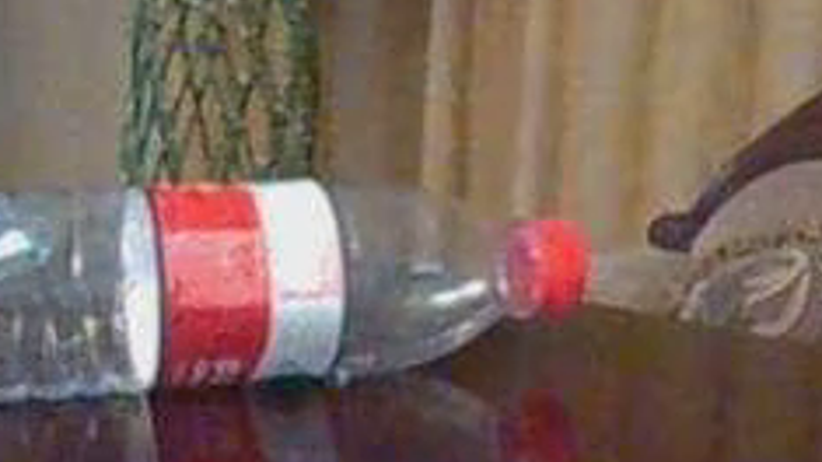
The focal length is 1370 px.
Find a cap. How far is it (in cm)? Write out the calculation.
Location: (543, 260)
Opposite edges: (547, 222), (547, 313)
Size in pixels = 313 - 222 = 91 px
True size ≈ 3.0 cm
Distance = focal length × true size / size in pixels = 1370 × 3.0 / 91 = 45.2 cm
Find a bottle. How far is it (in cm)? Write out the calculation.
Location: (134, 288)
Opposite edges: (256, 183), (261, 376)
Size in pixels = √((261 - 256)² + (376 - 183)²) = 193 px
True size ≈ 5.8 cm
Distance = focal length × true size / size in pixels = 1370 × 5.8 / 193 = 41.2 cm
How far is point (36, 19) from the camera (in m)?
2.78
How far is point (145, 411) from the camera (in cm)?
40.4
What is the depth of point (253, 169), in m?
2.14
